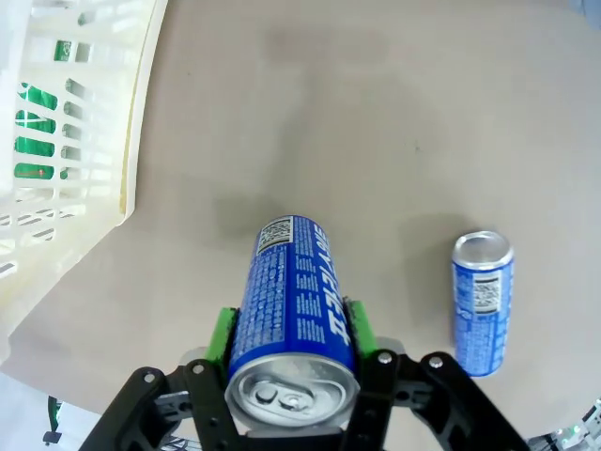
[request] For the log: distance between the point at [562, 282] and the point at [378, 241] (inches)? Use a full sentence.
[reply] The segment joining the point at [562, 282] and the point at [378, 241] has a length of 8.1 inches.
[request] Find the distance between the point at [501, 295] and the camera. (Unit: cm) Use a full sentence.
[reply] The distance between the lens and the point at [501, 295] is 23.0 centimeters.
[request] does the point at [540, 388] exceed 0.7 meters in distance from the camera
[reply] No
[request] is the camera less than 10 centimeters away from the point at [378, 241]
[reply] No
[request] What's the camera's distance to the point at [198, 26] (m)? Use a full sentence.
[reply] Looking through the camera, the point at [198, 26] is about 0.182 meters away.
